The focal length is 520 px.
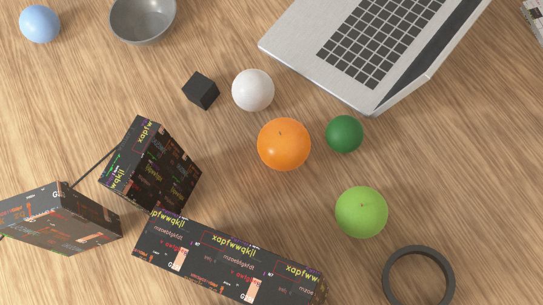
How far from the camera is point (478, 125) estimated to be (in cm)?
75.8

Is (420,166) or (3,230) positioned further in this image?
(420,166)

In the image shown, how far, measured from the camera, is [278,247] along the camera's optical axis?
0.738 meters

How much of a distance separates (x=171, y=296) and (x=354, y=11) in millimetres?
531

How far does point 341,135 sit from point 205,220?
23.8cm

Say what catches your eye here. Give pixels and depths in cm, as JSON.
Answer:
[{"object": "box", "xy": [226, 263], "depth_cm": 57.3}, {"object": "ball", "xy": [253, 90], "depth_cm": 76.5}]

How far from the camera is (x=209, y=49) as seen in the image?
0.878 m

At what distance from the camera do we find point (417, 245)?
68.6cm

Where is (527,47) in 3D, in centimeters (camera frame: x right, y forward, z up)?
(39.3, 79.1, 16.1)

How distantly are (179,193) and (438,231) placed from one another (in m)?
0.370

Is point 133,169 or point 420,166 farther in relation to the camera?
point 420,166

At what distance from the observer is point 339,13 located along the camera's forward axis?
85.1 centimetres

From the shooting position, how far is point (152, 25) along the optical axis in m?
0.910

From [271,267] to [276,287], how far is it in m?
0.021

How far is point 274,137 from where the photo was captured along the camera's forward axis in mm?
722

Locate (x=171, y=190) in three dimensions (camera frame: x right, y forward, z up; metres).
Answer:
(-0.140, 0.723, -0.054)

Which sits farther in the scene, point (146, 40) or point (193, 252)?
point (146, 40)

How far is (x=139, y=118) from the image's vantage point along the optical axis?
636 mm
